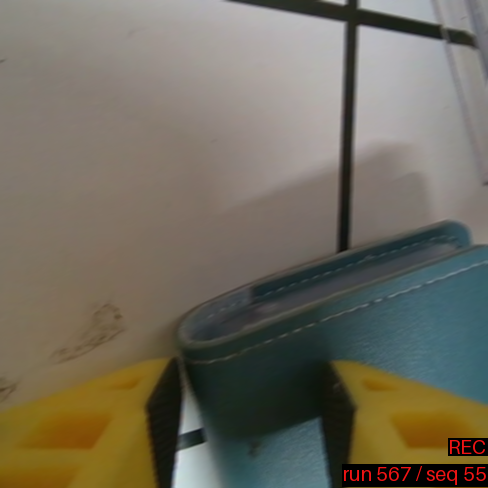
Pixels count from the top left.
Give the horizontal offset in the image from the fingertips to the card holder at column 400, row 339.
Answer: Looks like 31 millimetres right.
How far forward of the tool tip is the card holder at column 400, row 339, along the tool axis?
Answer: Around 7 millimetres to go.
